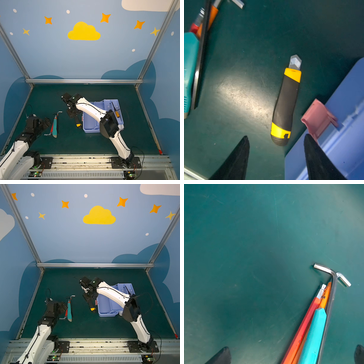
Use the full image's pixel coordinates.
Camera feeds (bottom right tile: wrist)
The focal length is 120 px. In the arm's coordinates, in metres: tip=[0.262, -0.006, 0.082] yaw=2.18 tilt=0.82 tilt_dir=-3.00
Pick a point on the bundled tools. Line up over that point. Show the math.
Bundled tools: at (310, 330)
Spot straight below the gripper: (266, 332)
Error right in the image ~ 0.056 m
Error up in the image ~ 0.000 m
Image right, in the arm's axes = (cos(yaw), sin(yaw)) = (cos(2.18), sin(2.18)) = (-0.572, 0.820)
Image up, in the arm's axes = (-sin(yaw), cos(yaw)) = (-0.820, -0.572)
Move = error right * image right + error up * image up = 0.056 * (-0.572, 0.820) + 0.000 * (-0.820, -0.572) = (-0.032, 0.046) m
Goal = tip + move = (0.262, -0.006) + (-0.032, 0.046) = (0.230, 0.040) m
Distance to move = sqrt((-0.032)**2 + 0.046**2) = 0.056 m
Lined up before moving (within 0.02 m)? 0.056 >= 0.02, so no
